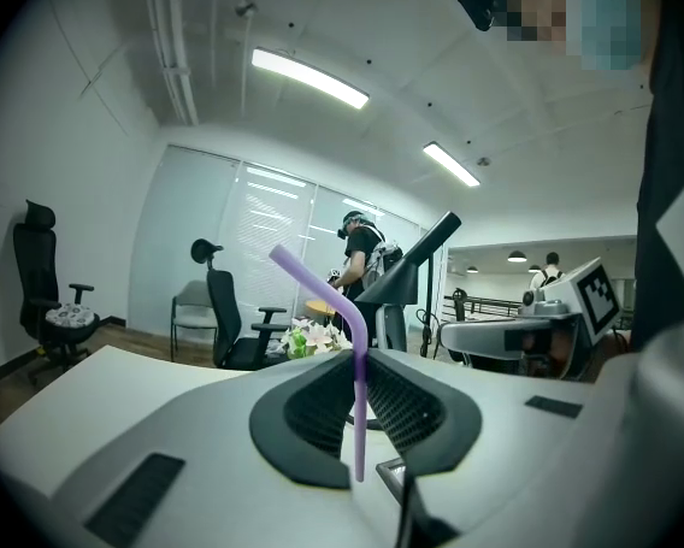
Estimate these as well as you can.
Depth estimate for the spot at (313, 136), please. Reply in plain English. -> The spot at (313, 136) is at a depth of 2.41 m.
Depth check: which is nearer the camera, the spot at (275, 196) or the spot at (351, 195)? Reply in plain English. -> Comparing the spot at (275, 196) and the spot at (351, 195), the smaller distance from the camera belongs to the spot at (275, 196).
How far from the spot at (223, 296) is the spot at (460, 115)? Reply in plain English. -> The vector from the spot at (460, 115) to the spot at (223, 296) has a length of 3.76 m.
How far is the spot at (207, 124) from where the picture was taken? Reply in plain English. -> The distance between the lens and the spot at (207, 124) is 1.75 m.
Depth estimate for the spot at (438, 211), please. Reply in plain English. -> The camera is separated from the spot at (438, 211) by 3.73 m.
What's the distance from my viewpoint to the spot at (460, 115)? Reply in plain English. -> The spot at (460, 115) has a depth from the camera of 1.87 m.
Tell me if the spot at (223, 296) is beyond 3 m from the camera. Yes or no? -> no
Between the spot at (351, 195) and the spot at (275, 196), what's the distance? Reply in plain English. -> The distance of the spot at (351, 195) from the spot at (275, 196) is about 1.16 m.
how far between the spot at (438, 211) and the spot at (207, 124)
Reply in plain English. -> distance from the spot at (438, 211) to the spot at (207, 124) is roughly 4.64 m
